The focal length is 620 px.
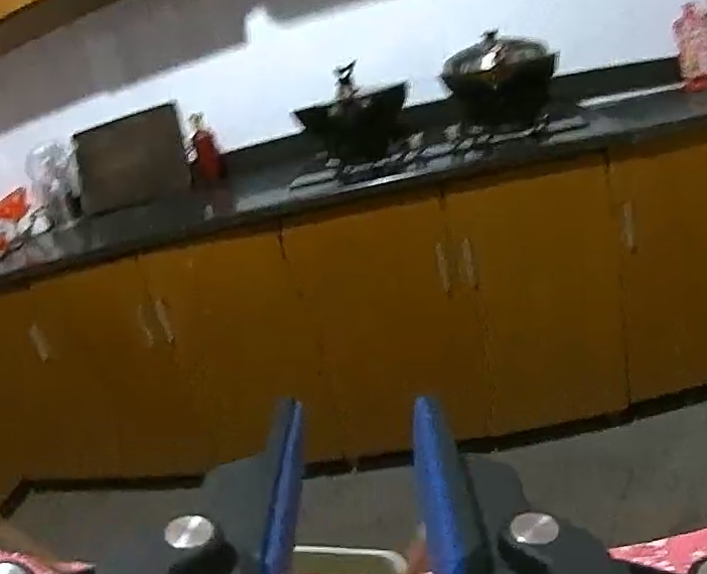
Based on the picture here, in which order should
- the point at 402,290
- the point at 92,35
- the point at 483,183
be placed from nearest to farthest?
1. the point at 483,183
2. the point at 402,290
3. the point at 92,35

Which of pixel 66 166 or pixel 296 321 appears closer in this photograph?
pixel 296 321

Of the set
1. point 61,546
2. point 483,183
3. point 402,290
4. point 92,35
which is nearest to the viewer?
point 483,183

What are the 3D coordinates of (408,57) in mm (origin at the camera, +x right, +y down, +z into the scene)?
(165, -690, 1774)

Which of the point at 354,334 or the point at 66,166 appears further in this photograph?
the point at 66,166

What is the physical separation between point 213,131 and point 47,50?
71.8 cm

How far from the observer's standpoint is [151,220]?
64.46 inches

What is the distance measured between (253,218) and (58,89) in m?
1.11

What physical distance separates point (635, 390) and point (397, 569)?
4.467 ft

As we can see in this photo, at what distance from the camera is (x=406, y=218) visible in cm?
135.9

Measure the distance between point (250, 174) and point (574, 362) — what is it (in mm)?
1089

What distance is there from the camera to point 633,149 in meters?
1.25

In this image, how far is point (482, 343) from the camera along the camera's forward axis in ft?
4.73

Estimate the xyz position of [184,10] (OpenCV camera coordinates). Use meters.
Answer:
(-0.547, -0.886, 1.804)

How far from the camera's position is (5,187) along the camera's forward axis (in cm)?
208.4

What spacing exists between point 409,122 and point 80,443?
1.40 meters

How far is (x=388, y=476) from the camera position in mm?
1583

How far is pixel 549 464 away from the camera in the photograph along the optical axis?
1440 millimetres

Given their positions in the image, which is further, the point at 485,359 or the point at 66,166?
the point at 66,166

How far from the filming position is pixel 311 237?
140.0 centimetres

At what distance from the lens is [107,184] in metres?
1.95

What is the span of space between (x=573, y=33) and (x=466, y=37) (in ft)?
1.09

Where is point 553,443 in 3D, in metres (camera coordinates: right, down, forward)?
(0.517, 0.409, 1.515)
